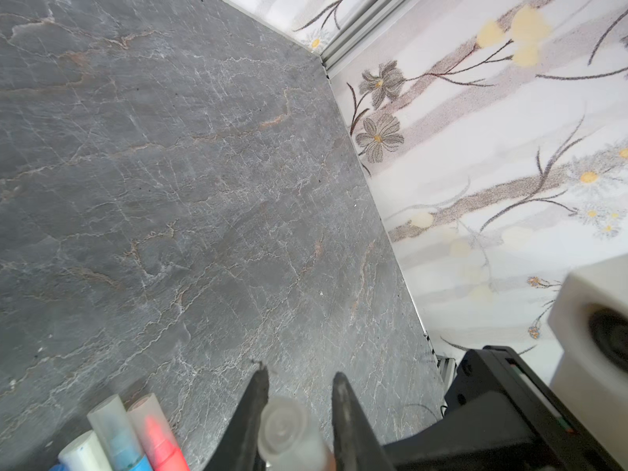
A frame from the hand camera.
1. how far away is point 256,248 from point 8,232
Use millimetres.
around 172 millimetres
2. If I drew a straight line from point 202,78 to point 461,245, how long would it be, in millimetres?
around 557 millimetres
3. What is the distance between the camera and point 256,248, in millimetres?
around 266 millimetres
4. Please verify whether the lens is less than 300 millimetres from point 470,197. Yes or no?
no
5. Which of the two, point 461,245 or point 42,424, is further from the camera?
point 461,245
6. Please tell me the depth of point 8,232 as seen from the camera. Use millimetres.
around 132 millimetres
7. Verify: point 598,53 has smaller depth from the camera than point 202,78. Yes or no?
no
